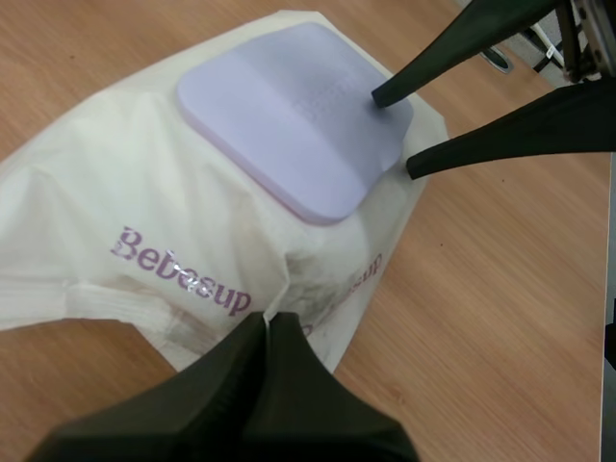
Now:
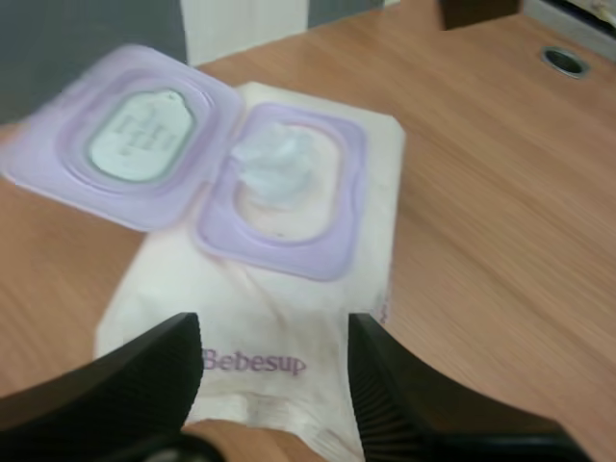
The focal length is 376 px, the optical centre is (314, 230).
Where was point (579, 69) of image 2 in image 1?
[506, 66]
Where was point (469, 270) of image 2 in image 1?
[419, 234]
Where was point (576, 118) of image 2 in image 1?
[505, 107]
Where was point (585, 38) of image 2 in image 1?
[510, 40]
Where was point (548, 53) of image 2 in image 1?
[483, 48]
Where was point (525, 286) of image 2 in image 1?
[469, 254]
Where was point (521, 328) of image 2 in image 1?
[467, 295]
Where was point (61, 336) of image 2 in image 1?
out of view
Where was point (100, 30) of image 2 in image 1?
out of view
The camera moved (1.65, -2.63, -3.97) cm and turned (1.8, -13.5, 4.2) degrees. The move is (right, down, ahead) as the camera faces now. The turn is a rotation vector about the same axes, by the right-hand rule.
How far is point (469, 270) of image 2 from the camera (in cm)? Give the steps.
In image 1: (419, 234)
Lens distortion: small
With the camera's turn undone = (419, 234) rotated by (-1.8, 13.5, -4.2) degrees = (524, 235)
Disparity in x = 524 - 469 = 55 px
Pixels from centre = 524 - 314 = 210 px
Depth = (focal length × move right - pixels from centre × move ahead) / disparity = (376 × 1.65 - 210 × (-3.97)) / 55 = (620.4 - (-833.7)) / 55 = 1454.1 / 55 = 26.4 cm
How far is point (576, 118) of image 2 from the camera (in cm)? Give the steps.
In image 1: (505, 107)
Lens distortion: small
With the camera's turn undone = (505, 107) rotated by (-1.8, 13.5, -4.2) degrees = (619, 82)
Disparity in x = 619 - 576 = 43 px
Pixels from centre = 619 - 314 = 305 px
Depth = (focal length × move right - pixels from centre × move ahead) / disparity = (376 × 1.65 - 305 × (-3.97)) / 43 = (620.4 - (-1210.85)) / 43 = 1831.25 / 43 = 42.6 cm
